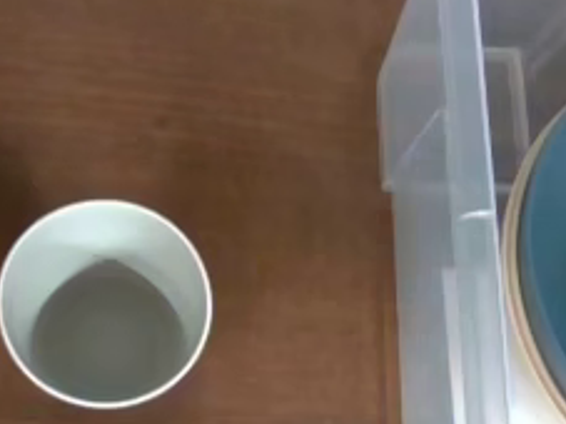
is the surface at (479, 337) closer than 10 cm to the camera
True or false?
False.
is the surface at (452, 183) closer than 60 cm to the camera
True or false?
True.
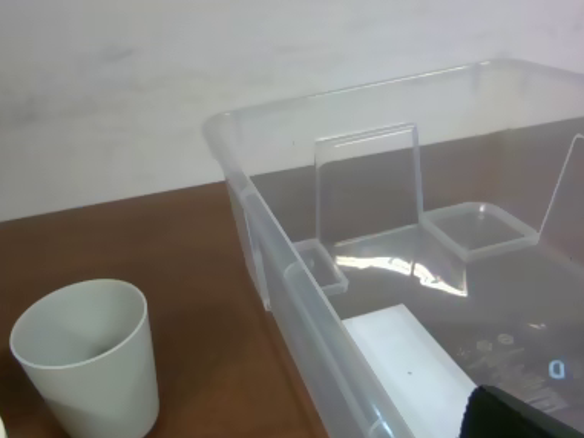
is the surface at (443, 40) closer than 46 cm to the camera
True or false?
False.
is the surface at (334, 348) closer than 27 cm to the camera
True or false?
True.
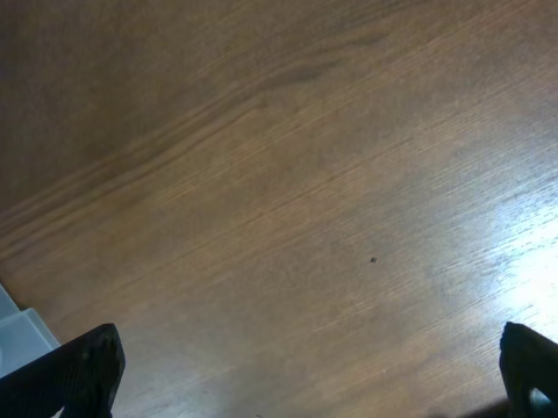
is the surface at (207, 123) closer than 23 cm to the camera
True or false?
False.
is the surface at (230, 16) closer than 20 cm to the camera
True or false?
False.
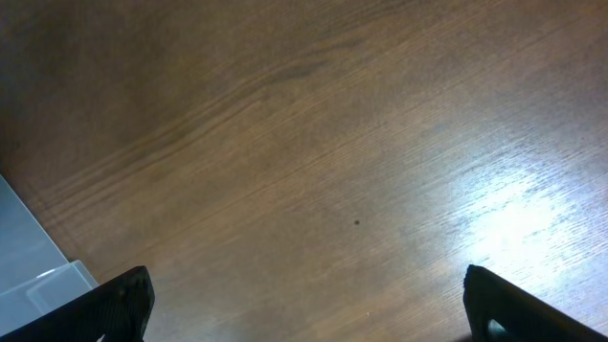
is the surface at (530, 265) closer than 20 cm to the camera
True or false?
False.
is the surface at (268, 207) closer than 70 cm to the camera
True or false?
True.
